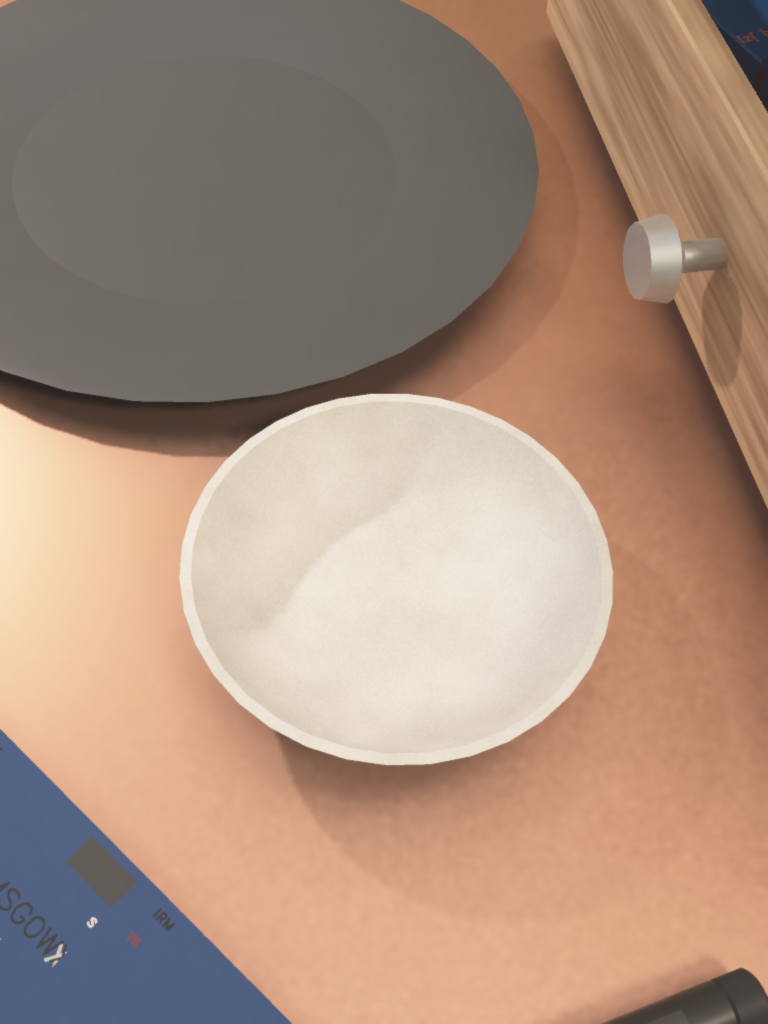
Input: Which of the plate at x=244, y=191 or the bowl at x=396, y=579 is the shorter distance from the camera?
Output: bowl
Input: 34in — is point x=372, y=246 closer than that to the camera?
Output: Yes
Input: How far from point x=51, y=967 is the plate at x=244, y=191 in inches?
Output: 11.2
Input: Estimate the distance between the camera and point x=243, y=330. I need it in inches.
Output: 14.4
Input: Give me the range from the camera to point x=458, y=392. I need it in inches.
Output: 14.5
Input: Would you say point x=51, y=967 lies more than 20in from where the camera is?
Output: No
